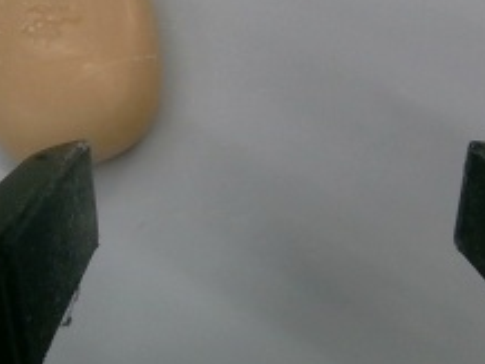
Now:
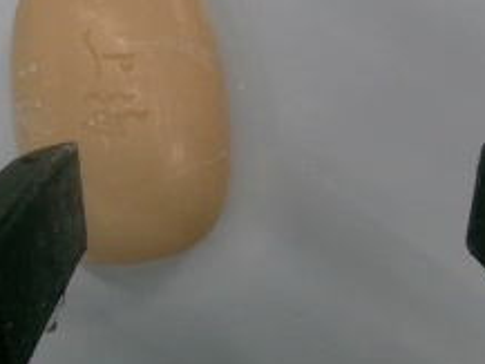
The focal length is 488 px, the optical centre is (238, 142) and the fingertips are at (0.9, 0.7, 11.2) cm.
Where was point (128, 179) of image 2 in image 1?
[63, 73]
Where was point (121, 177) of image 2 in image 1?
[55, 70]
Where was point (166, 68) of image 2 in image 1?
out of view
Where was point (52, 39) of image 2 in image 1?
out of view
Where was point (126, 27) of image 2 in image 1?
out of view
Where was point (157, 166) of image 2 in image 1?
[89, 59]
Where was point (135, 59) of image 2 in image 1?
out of view
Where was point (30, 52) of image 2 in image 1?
out of view
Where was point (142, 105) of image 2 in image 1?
[76, 13]
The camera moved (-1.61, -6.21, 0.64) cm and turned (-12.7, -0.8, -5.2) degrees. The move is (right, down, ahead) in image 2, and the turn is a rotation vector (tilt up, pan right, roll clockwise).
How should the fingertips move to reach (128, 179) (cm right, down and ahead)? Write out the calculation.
Match in image 1: (63, 73)
Lens distortion: small
Without the rotation = (63, 73) rotated by (12.7, 0.8, 5.2) degrees = (72, -59)
Disparity in y = -59 - 179 = -238 px
Pixels from centre = -59 - 142 = -201 px
Depth = (focal length * move down - pixels from centre * move ahead) / disparity = (488 * (-6.21) - (-201) * 0.64) / (-238) = (-3030.48 - (-128.64)) / (-238) = -2901.84 / (-238) = 12.2 cm
Right of the camera = (x - centre x) * depth / focal length = (128 - 238) * 12.2 / 488 = -2.8 cm
Down from the camera = (y - centre y) * depth / focal length = (179 - 142) * 12.2 / 488 = 0.9 cm
Offset = (right, down, depth) - fingertips = (-2.8, 0.9, 12.2) - (0.9, 0.7, 11.2) = (-3.7, 0.2, 1.0) cm
Between the fingers? maybe
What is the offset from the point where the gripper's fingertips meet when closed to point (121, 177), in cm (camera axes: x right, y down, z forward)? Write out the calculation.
Match in image 1: (55, 70)
Lens distortion: small
Without the rotation = (55, 70) rotated by (12.7, 0.8, 5.2) degrees = (64, -63)
Disparity in y = -63 - 177 = -240 px
Pixels from centre = -63 - 142 = -205 px
Depth = (focal length * move down - pixels from centre * move ahead) / disparity = (488 * (-6.21) - (-205) * 0.64) / (-240) = (-3030.48 - (-131.2)) / (-240) = -2899.28 / (-240) = 12.1 cm
Right of the camera = (x - centre x) * depth / focal length = (121 - 238) * 12.1 / 488 = -2.9 cm
Down from the camera = (y - centre y) * depth / focal length = (177 - 142) * 12.1 / 488 = 0.9 cm
Offset = (right, down, depth) - fingertips = (-2.9, 0.9, 12.1) - (0.9, 0.7, 11.2) = (-3.8, 0.2, 0.9) cm
Between the fingers? maybe
